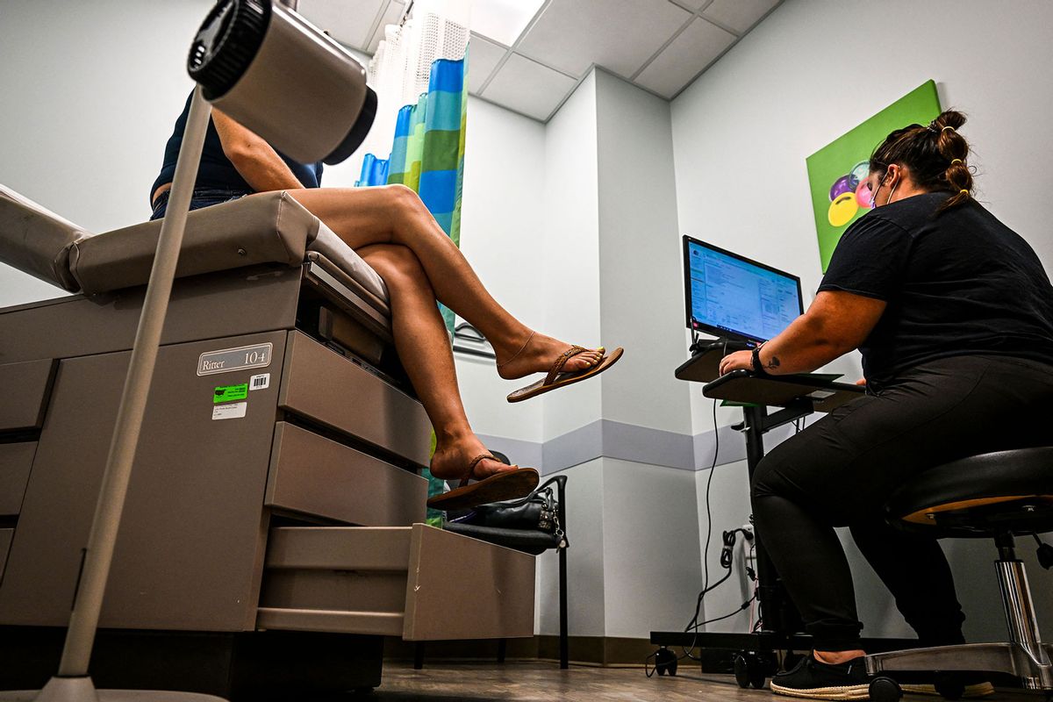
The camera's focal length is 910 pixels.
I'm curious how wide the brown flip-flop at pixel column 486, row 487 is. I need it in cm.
9 cm

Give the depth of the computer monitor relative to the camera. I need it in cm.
289 cm

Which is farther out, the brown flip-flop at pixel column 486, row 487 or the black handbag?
The black handbag

